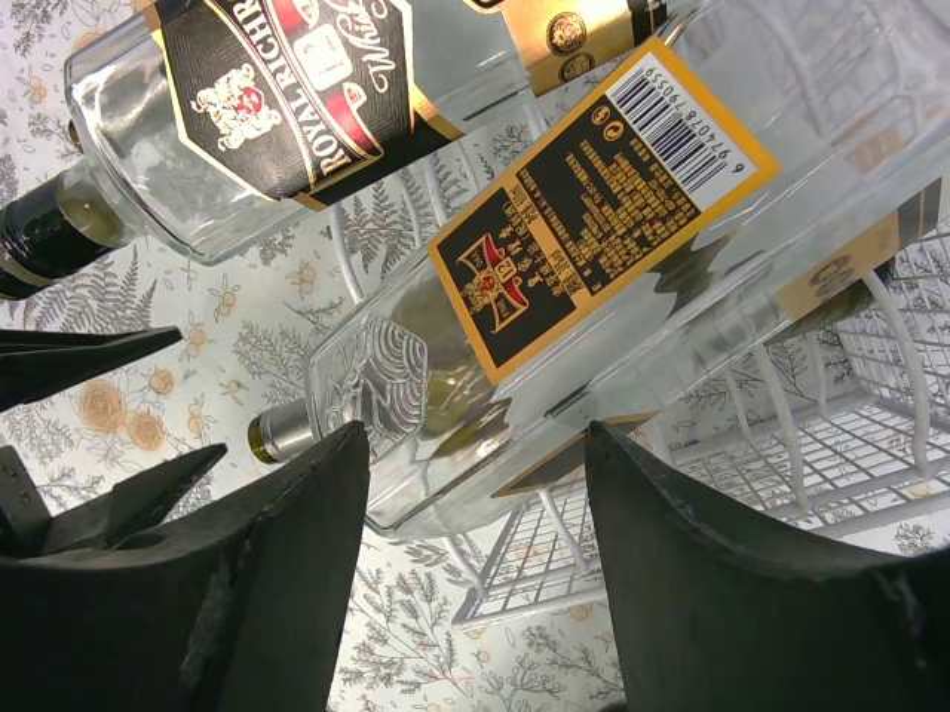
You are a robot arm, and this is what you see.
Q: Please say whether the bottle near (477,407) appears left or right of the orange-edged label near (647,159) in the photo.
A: left
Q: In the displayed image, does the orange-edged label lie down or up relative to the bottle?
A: up
